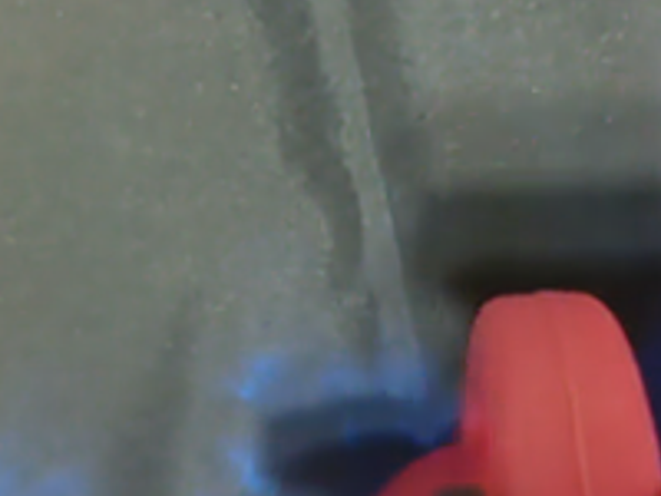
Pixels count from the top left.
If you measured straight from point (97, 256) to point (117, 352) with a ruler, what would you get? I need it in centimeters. 2.5 centimeters.
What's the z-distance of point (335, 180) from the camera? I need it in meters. 0.372 meters.
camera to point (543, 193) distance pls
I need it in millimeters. 372 millimeters.
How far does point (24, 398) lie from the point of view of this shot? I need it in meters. 0.383 meters.
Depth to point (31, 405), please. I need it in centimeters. 38.4 centimeters.
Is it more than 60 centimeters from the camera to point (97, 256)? No.
